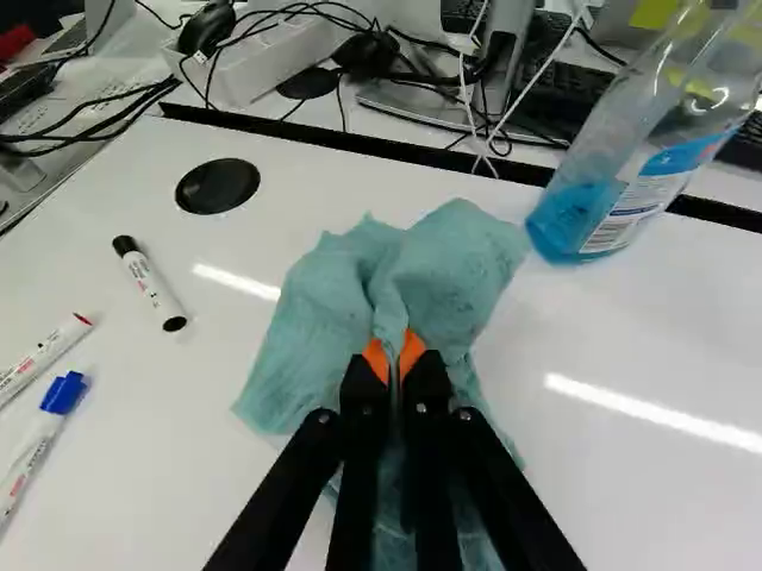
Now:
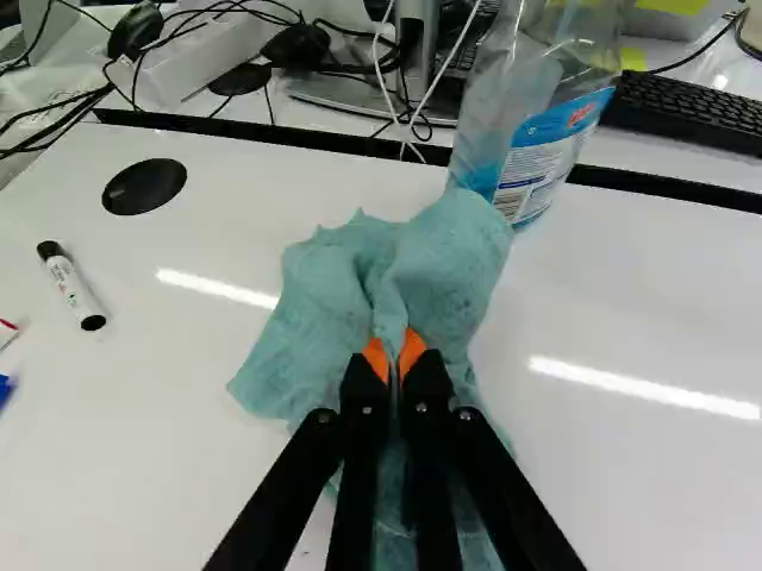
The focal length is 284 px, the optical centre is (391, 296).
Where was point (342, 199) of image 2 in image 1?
[419, 211]
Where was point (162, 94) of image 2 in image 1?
[233, 93]
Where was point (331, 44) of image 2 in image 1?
[401, 52]
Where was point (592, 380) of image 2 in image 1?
[695, 422]
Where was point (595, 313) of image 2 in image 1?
[694, 351]
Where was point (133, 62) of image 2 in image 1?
[208, 59]
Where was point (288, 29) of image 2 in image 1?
[359, 34]
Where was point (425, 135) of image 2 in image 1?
[503, 150]
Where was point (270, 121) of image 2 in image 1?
[343, 128]
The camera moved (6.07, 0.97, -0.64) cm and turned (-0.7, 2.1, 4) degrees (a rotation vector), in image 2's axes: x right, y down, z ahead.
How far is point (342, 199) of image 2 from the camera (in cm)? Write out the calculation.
In image 1: (419, 211)
Lens distortion: small
With the camera's turn undone = (419, 211) rotated by (0.7, -2.1, -4) degrees = (402, 206)
Parallax in x = 402 - 342 = 60 px
Pixels from centre = 402 - 391 = 11 px
Depth = (focal length * move right - pixels from centre * move ahead) / parallax = (284 * 6.07 - 11 * (-0.64)) / 60 = (1723.88 - (-7.04)) / 60 = 1730.92 / 60 = 28.8 cm
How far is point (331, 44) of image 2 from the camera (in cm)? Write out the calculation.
In image 1: (401, 52)
Lens distortion: small
With the camera's turn undone = (401, 52) rotated by (0.7, -2.1, -4) degrees = (373, 46)
Parallax in x = 373 - 331 = 42 px
Pixels from centre = 373 - 391 = -18 px
Depth = (focal length * move right - pixels from centre * move ahead) / parallax = (284 * 6.07 - (-18) * (-0.64)) / 42 = (1723.88 - 11.52) / 42 = 1712.36 / 42 = 40.8 cm
